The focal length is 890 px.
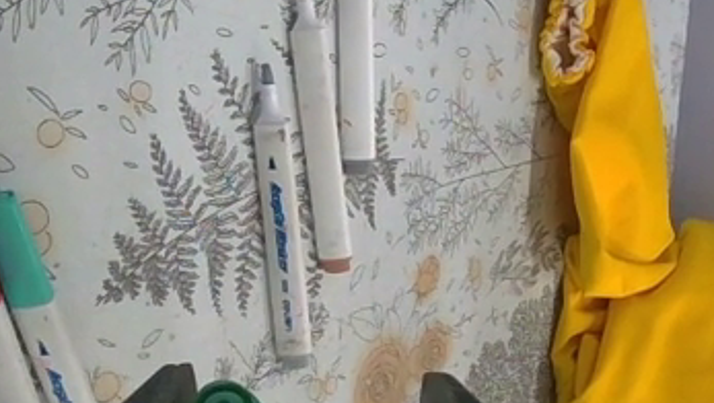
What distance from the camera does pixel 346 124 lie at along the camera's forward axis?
1.121 ft

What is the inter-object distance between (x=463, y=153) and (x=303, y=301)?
13.7 centimetres

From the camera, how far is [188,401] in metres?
0.132

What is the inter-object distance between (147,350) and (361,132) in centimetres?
11.9

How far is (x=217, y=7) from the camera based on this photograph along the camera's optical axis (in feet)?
0.953

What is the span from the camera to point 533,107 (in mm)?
479

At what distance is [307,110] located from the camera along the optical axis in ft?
1.058

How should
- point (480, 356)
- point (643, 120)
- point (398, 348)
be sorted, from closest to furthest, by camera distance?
point (398, 348) → point (480, 356) → point (643, 120)

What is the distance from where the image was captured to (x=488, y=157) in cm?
44.6

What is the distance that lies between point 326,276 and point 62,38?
5.78 inches

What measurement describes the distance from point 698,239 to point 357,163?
13.80 inches

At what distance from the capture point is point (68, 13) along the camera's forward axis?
0.246 meters

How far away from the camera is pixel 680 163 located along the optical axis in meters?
0.725

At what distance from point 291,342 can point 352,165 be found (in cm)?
7.3

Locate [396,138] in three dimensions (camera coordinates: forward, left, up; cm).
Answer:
(38.0, -1.6, 2.6)

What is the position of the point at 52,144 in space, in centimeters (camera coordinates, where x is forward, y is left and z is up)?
(24.5, 8.5, 1.5)

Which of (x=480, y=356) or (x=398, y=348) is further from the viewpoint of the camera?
(x=480, y=356)

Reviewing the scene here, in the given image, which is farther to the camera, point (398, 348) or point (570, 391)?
point (570, 391)

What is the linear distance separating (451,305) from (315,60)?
163 millimetres

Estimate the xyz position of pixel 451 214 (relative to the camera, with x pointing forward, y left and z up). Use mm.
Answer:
(422, -44, -7)

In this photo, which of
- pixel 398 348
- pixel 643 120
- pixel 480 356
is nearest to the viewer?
pixel 398 348

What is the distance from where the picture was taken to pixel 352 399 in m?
0.373
